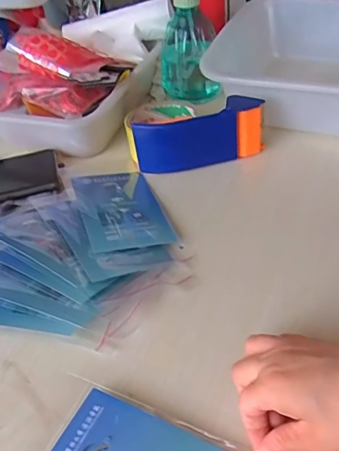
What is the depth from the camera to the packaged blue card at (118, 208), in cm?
46.2
